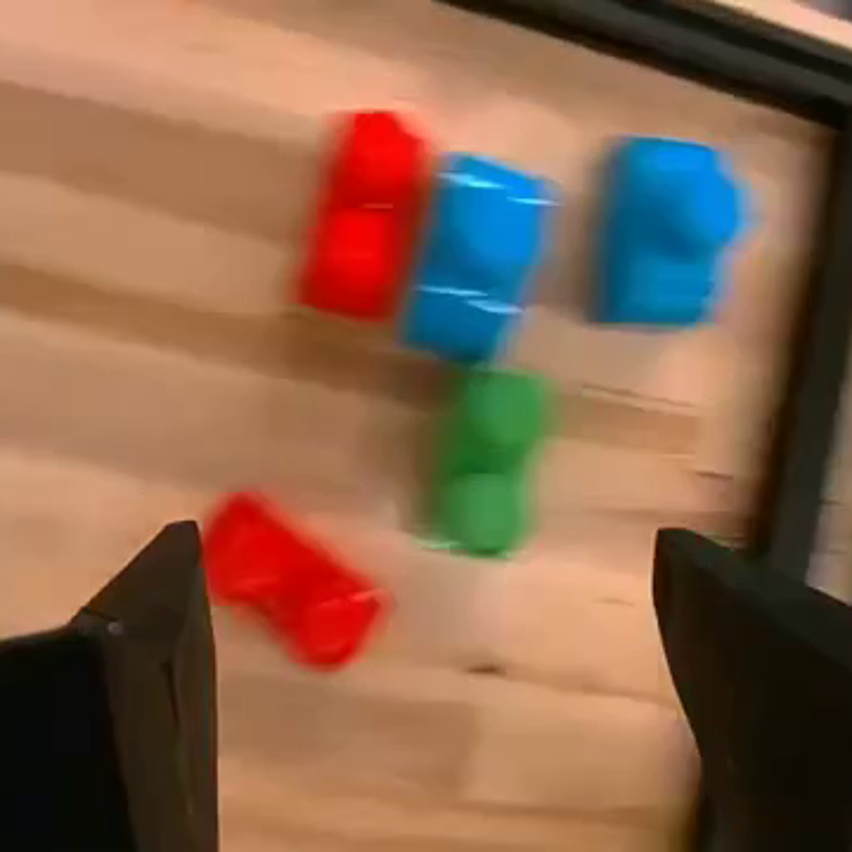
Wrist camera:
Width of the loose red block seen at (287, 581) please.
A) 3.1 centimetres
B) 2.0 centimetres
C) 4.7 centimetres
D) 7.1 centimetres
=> A)
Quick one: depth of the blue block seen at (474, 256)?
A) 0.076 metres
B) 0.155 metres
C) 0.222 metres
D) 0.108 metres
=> C)
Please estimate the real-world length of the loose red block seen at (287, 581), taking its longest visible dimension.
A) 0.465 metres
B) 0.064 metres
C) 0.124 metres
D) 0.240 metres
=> B)
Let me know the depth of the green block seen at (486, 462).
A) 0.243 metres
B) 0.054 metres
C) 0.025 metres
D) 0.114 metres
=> A)
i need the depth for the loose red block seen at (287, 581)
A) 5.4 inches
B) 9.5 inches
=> B)
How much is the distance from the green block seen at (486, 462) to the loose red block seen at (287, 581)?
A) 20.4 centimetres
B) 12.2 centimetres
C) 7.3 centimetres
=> C)
